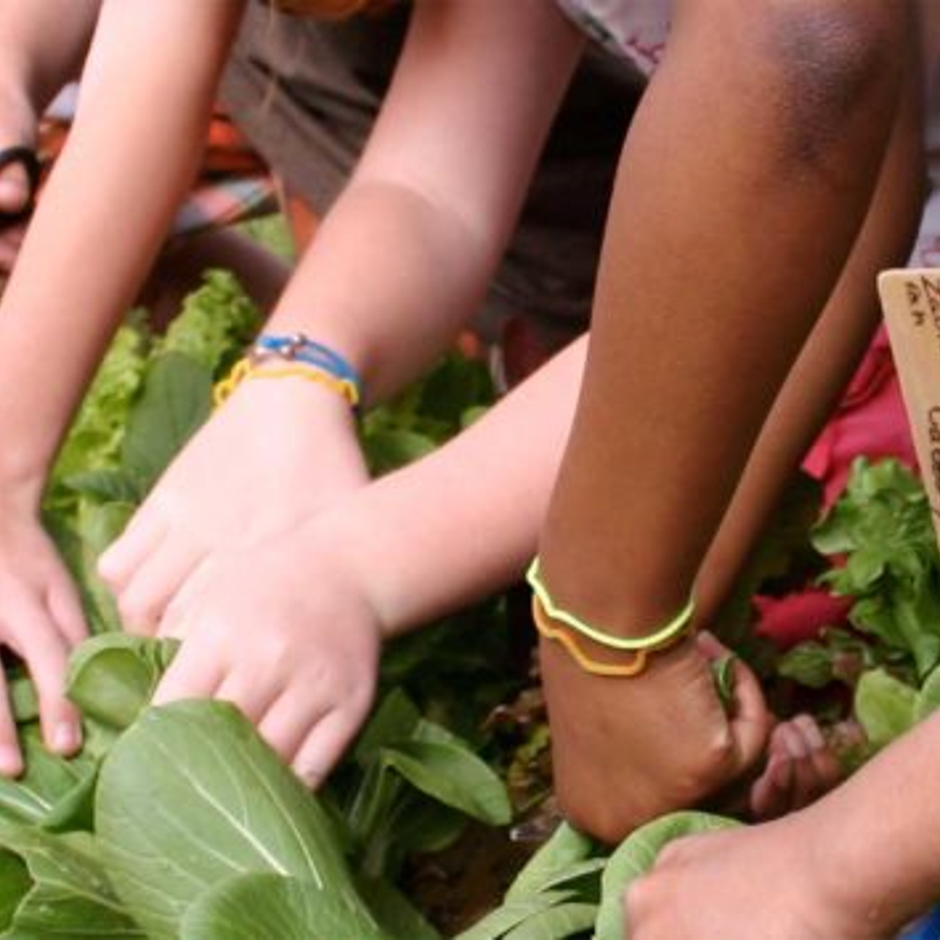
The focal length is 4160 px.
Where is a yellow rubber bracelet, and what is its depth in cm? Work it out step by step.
Position in the image: (596, 633)
Edges: (527, 585), (683, 635)
Span in the image = sqrt((683 - 527)^2 + (635 - 585)^2) = 164 px
Real span: about 5.5 cm
Distance from the camera = focal length * real span / span in the image = 4160 * 5.5 / 164 = 139.5 cm
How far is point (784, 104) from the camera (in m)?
1.280
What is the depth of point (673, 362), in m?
1.309
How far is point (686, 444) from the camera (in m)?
1.326
